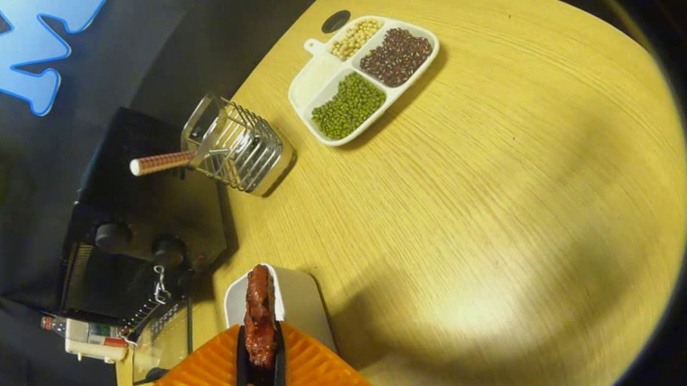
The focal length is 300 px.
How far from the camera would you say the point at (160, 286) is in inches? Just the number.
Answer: 10
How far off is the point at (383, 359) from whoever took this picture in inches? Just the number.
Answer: 6
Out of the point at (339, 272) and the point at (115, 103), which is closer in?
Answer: point at (339, 272)
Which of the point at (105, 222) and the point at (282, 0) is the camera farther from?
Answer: point at (282, 0)
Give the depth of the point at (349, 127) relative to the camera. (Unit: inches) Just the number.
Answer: 10
